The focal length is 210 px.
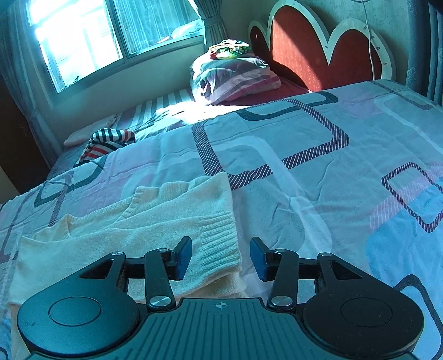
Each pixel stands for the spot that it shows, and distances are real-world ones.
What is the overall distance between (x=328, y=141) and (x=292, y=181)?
11.4 cm

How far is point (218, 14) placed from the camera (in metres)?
1.270

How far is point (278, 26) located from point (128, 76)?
1314 mm

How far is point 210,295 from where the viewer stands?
164mm

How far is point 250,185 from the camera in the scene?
0.872ft

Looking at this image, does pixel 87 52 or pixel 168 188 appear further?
pixel 87 52

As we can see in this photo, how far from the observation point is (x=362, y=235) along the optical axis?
177 millimetres

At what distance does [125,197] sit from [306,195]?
264mm

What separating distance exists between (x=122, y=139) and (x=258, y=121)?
0.721 meters

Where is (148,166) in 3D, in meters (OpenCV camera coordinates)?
(-0.130, -0.044, 0.350)

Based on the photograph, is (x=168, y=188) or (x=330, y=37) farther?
(x=330, y=37)

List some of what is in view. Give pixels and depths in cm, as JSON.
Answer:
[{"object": "red heart-shaped headboard", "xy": [319, 50], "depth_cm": 81.3}, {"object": "ribbed cuff", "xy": [219, 244], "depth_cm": 19.2}]

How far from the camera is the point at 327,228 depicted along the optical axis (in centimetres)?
19.6

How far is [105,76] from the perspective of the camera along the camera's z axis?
1.456 m

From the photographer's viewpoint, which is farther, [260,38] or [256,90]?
[260,38]

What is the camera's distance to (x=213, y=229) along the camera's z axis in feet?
0.690

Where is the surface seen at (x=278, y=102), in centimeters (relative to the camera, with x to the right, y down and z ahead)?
(13.3, -20.5, 43.4)

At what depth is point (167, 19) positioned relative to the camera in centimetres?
133.6
